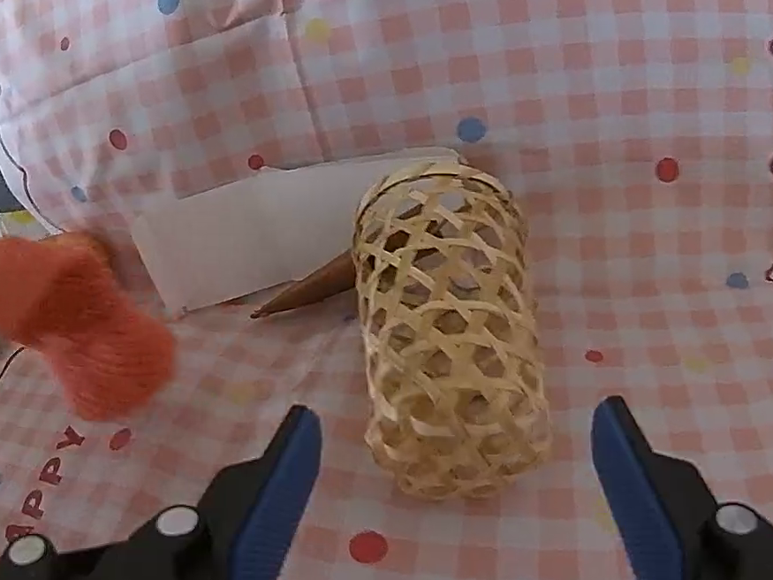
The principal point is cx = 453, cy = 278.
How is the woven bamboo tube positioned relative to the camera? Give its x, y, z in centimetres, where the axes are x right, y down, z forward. (-0.6, -1.4, 21.6)
